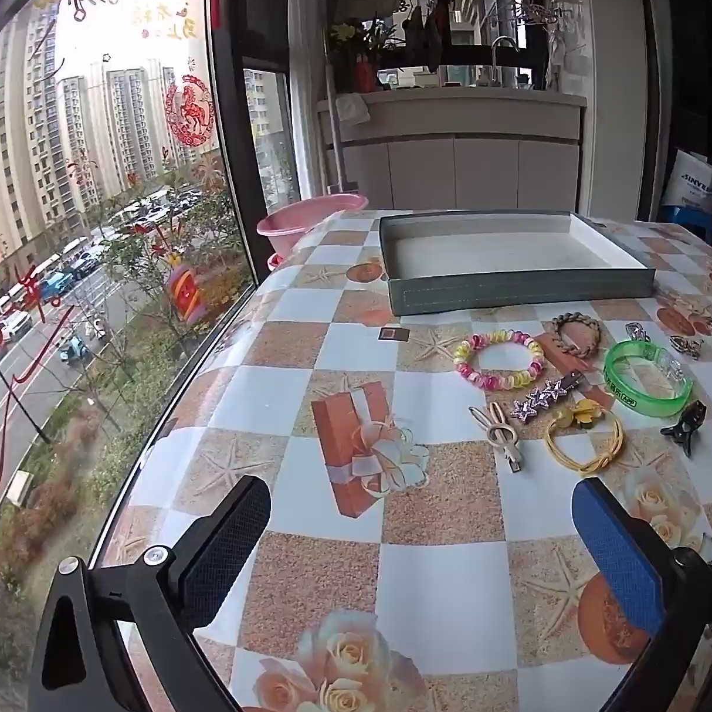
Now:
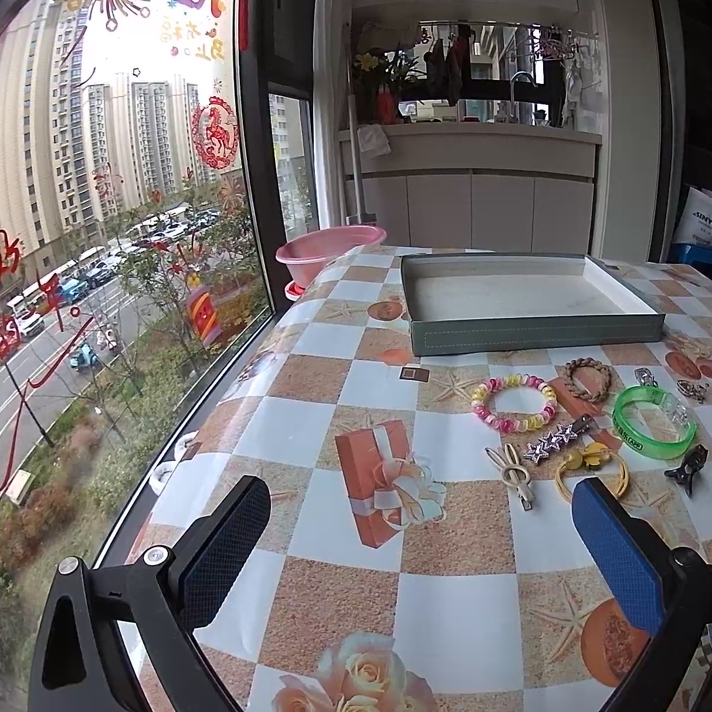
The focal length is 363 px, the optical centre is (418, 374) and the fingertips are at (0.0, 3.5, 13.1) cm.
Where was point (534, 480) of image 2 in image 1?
[522, 439]
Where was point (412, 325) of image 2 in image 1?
[390, 283]
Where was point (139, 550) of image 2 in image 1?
[122, 536]
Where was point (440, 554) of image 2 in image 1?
[423, 522]
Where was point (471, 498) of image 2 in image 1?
[456, 461]
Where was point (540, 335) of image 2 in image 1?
[525, 290]
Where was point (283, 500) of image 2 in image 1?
[259, 472]
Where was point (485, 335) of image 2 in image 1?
[468, 291]
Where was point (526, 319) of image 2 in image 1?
[511, 273]
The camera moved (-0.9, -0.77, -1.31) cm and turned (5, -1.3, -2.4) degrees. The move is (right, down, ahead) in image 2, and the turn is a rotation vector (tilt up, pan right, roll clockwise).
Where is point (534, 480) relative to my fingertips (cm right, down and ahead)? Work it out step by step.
Match in image 1: (522, 439)
Lens distortion: small
With the camera's turn undone = (522, 439) rotated by (-5, 1.3, 2.4) degrees = (530, 477)
Shift in x = 530 − 534 = -4 px, too small to triangulate
Depth ≈ 22.0 cm
Right of the camera ≈ 7.5 cm
Down from the camera ≈ 6.9 cm
From the fingertips = (right, down, depth) − fingertips = (7.5, 6.9, 22.0) − (0.0, 3.5, 13.1) = (7.5, 3.4, 8.9) cm
Is that point where the fingertips would close? no
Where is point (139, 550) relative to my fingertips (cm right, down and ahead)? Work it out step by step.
Match in image 1: (122, 536)
Lens distortion: too large to triangulate
Depth ≈ 16.2 cm
Right of the camera ≈ -18.1 cm
Down from the camera ≈ 11.4 cm
From the fingertips = (right, down, depth) − fingertips = (-18.1, 11.4, 16.2) − (0.0, 3.5, 13.1) = (-18.1, 7.9, 3.1) cm
Is that point where the fingertips would close? no
